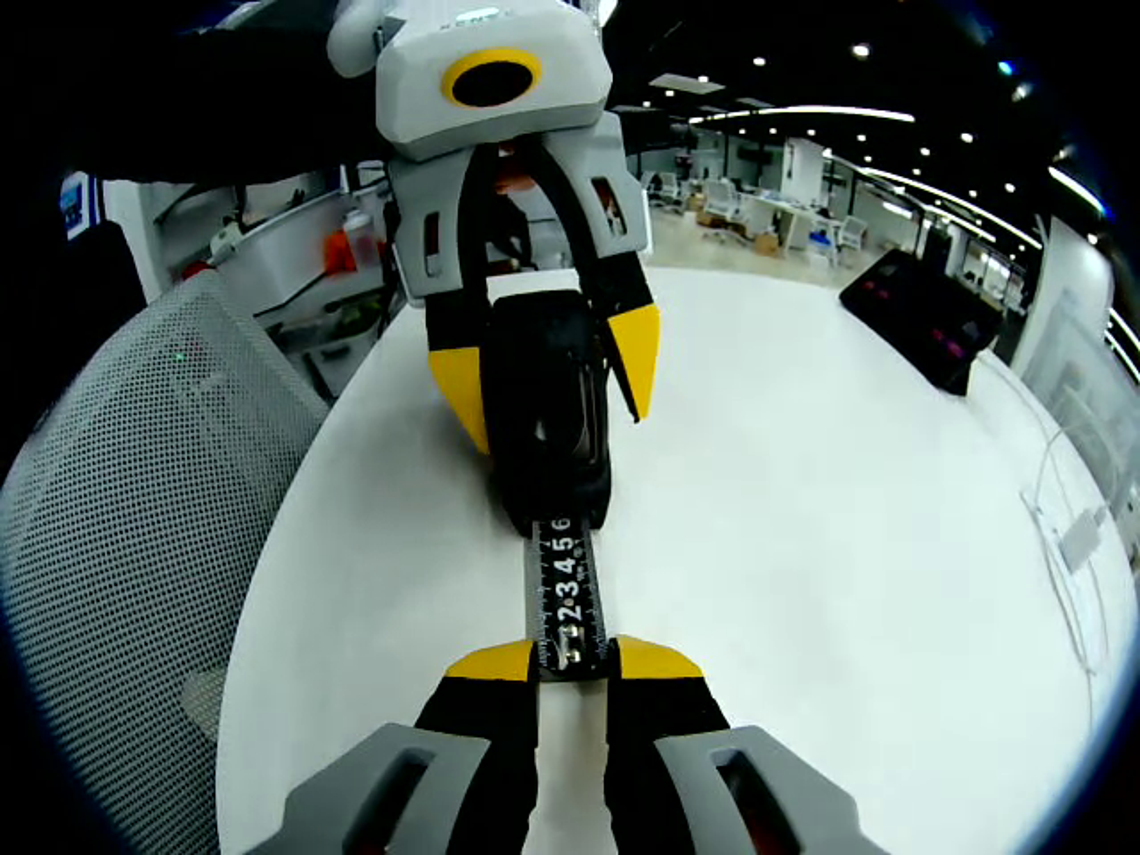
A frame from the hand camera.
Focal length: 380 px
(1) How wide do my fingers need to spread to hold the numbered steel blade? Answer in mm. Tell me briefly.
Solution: That'd be about 26 mm.
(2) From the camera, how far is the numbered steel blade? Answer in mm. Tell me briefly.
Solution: 128 mm, roughly.
